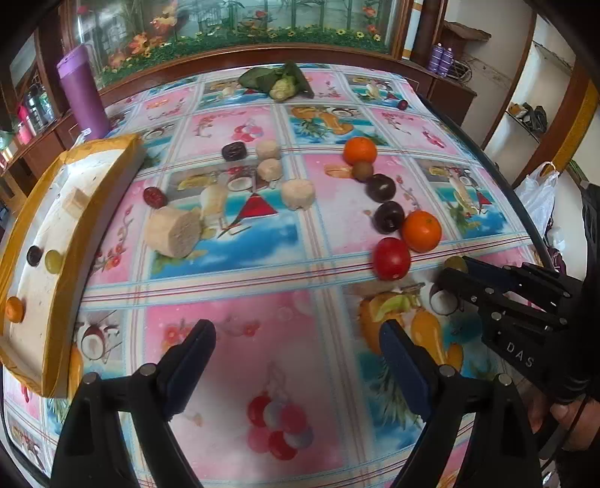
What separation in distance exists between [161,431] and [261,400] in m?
0.09

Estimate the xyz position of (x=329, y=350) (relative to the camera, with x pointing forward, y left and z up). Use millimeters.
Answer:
(138, -21, -58)

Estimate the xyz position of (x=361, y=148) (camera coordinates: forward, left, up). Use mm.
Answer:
(206, -65, 110)

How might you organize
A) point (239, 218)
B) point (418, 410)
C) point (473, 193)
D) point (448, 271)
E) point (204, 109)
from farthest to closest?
point (204, 109) → point (473, 193) → point (239, 218) → point (448, 271) → point (418, 410)

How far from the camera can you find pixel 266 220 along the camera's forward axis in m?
0.19

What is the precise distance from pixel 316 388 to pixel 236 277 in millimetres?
93

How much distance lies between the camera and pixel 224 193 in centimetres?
19.9

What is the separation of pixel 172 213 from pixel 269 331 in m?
0.11

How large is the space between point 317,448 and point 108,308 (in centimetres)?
18.5

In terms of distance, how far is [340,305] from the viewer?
15.4 centimetres

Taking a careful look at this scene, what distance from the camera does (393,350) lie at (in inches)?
3.54

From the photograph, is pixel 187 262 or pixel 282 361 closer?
pixel 282 361

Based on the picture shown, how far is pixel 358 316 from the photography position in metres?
0.15

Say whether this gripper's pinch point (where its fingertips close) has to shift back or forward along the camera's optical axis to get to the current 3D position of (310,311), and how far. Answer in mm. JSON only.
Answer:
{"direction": "forward", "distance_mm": 20}

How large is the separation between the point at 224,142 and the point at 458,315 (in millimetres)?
299

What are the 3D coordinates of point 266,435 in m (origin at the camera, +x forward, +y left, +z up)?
(0.108, 0.018, -0.106)

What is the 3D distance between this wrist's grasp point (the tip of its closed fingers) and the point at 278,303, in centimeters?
2.5

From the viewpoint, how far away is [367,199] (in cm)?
20.4

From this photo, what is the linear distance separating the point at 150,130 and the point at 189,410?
14.80 inches

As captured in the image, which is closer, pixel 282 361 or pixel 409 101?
pixel 282 361

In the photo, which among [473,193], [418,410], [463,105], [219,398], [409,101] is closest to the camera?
[418,410]

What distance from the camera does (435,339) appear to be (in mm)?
141

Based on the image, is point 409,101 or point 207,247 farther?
point 409,101

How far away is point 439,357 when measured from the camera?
0.13m

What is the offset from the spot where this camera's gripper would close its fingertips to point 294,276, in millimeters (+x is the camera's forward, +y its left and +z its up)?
(32, 1, 22)

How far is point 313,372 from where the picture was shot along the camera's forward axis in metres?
0.13

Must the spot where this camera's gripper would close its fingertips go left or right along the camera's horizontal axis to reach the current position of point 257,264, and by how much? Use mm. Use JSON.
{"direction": "left", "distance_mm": 28}
